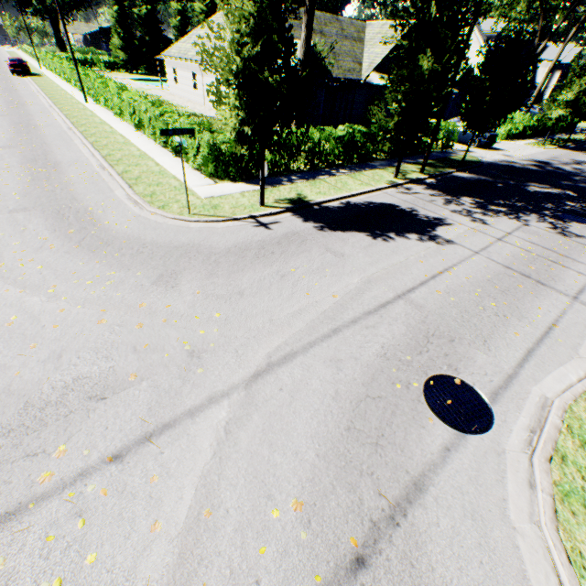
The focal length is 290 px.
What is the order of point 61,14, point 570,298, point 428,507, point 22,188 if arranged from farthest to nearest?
point 61,14 > point 22,188 > point 570,298 > point 428,507

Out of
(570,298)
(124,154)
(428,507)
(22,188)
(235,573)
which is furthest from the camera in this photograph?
(124,154)

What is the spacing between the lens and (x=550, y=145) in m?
28.1

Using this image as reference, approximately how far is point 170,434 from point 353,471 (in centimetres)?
262

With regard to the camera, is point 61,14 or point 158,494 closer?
point 158,494

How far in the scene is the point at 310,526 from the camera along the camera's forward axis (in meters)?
3.50

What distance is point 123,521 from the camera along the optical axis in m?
3.38

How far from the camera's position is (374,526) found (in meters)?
3.54

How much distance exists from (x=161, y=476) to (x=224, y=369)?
5.80 ft

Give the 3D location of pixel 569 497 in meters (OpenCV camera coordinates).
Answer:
(3.69, 2.74, 3.92)

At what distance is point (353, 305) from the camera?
6.81 m

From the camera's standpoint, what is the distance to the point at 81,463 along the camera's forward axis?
12.5ft

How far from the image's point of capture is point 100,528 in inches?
130

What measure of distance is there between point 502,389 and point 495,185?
14790 millimetres

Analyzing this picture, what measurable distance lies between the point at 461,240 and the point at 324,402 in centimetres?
826

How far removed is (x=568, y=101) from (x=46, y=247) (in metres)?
37.9

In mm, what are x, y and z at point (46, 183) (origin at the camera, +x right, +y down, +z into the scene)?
(-9054, -4014, 10750)

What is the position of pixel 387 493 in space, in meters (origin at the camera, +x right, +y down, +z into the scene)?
(1.24, 2.63, 3.83)

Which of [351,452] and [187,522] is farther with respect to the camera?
[351,452]

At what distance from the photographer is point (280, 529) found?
3445 mm

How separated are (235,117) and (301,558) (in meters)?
9.59

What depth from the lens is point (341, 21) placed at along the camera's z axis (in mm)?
26844

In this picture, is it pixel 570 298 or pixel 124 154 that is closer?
pixel 570 298
